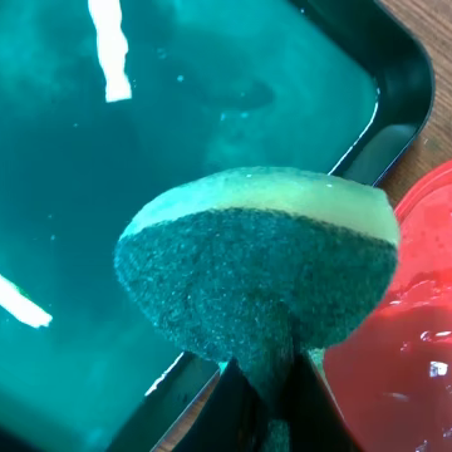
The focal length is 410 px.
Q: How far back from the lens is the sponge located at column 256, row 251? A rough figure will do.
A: about 0.07m
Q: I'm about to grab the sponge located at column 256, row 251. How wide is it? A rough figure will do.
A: about 0.04m
